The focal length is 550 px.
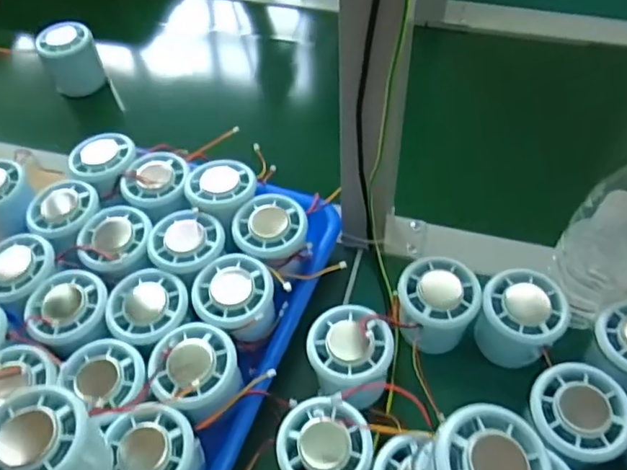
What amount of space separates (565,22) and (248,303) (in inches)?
21.35

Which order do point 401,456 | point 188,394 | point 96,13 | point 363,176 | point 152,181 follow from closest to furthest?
point 401,456 < point 188,394 < point 363,176 < point 152,181 < point 96,13

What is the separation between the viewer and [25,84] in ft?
3.006

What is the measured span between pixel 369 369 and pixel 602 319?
0.523 ft

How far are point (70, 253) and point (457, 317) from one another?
294 mm

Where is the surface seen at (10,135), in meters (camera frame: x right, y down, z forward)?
(-0.509, -0.168, 0.924)

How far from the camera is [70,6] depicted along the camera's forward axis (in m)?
0.946

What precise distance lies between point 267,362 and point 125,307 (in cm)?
10.6

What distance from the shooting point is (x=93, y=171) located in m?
0.459

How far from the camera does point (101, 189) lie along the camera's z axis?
45.9cm

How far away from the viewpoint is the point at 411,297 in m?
0.387

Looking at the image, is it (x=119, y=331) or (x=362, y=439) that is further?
(x=119, y=331)

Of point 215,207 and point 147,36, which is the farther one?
point 147,36

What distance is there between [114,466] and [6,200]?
0.824 ft

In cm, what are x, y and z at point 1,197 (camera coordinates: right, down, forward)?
(-25.7, -3.1, 45.5)

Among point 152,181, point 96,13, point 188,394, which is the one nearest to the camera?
point 188,394

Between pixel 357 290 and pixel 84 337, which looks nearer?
pixel 84 337

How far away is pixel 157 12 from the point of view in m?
1.014

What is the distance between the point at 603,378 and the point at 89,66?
1.917 ft

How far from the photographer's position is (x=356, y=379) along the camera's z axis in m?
0.351

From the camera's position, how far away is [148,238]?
1.357 ft

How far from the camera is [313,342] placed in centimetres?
36.7

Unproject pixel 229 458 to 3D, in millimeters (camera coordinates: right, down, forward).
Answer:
(-54, 143, 351)
